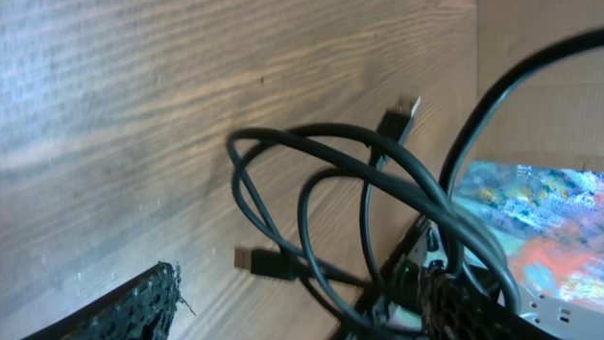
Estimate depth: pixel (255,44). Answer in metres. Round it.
From the lens, pixel (255,44) is about 0.28 metres away.
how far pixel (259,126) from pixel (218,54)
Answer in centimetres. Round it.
The direct distance between pixel (259,126) and pixel (218,54) works out to 7 centimetres.
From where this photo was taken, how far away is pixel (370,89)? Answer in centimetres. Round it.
The z-distance from the camera to pixel (370,89) is 43 centimetres.
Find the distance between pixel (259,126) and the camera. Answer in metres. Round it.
Measured from the camera, pixel (259,126) is 0.29 metres away.
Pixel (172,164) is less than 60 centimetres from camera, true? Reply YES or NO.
YES
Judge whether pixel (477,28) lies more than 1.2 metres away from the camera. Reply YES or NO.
NO
